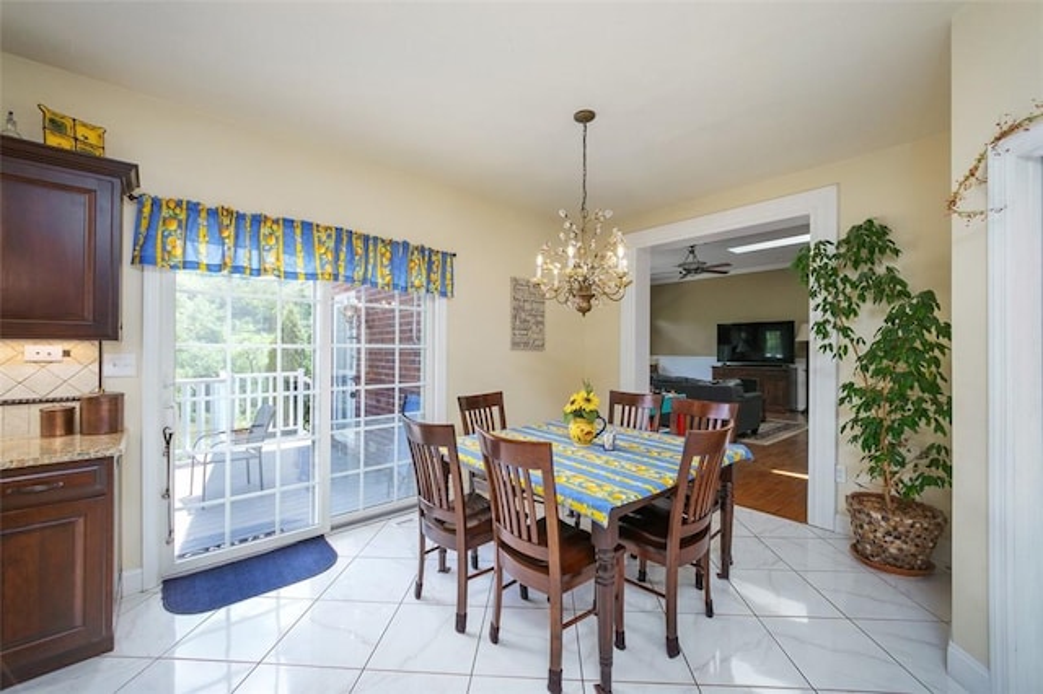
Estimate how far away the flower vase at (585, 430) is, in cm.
242.7
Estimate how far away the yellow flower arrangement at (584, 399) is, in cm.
242.2
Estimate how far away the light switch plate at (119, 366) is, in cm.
217.2
